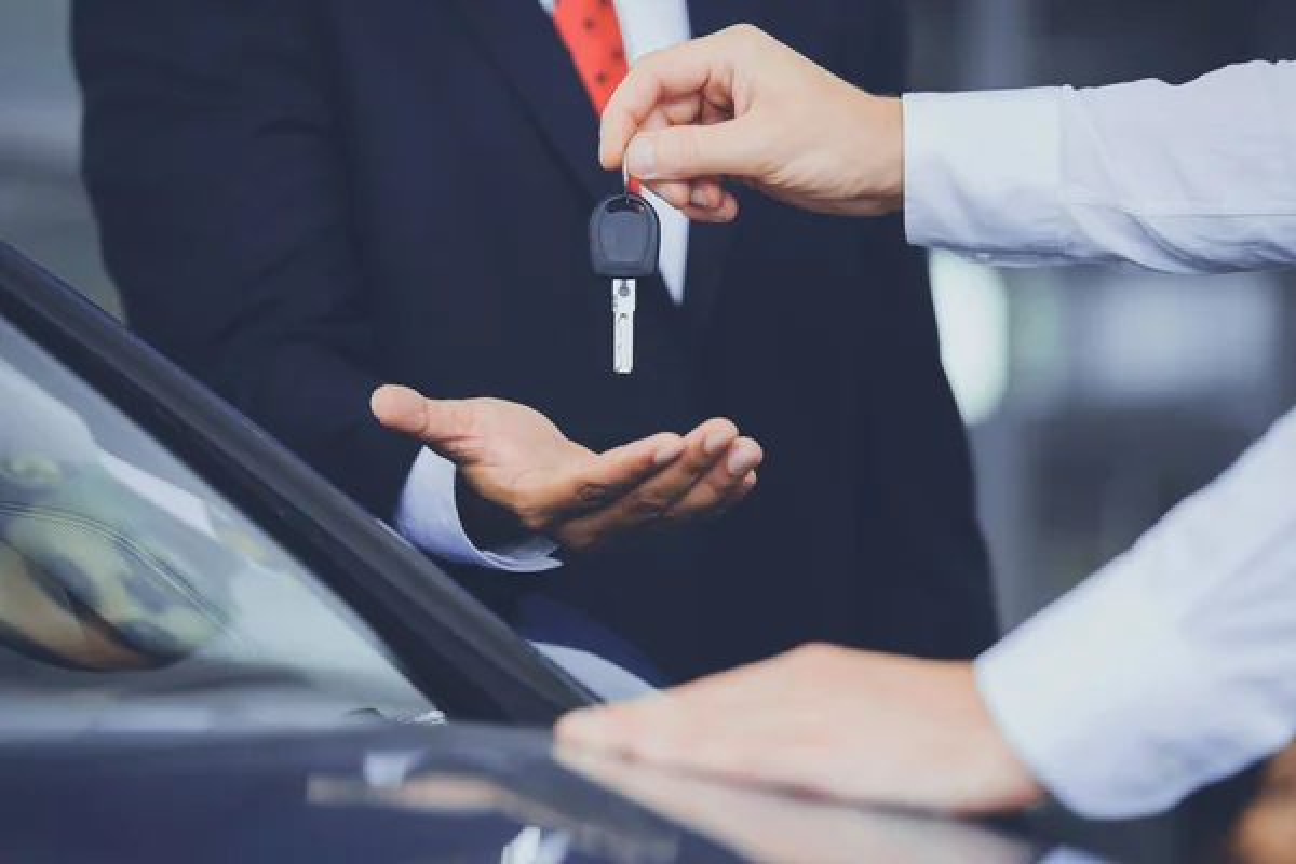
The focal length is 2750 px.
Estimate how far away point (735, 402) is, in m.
1.323
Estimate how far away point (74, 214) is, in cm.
141.7
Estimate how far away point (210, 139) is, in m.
1.287
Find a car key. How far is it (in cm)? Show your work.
Location: (625, 264)
Edge pixels: (623, 374), (627, 184)
Size in the image = sqrt((627 - 623)^2 + (374 - 184)^2) = 190 px
True size: about 8.2 cm
Distance from the camera = focal length * true size / size in the image = 2750 * 8.2 / 190 = 118.7 cm
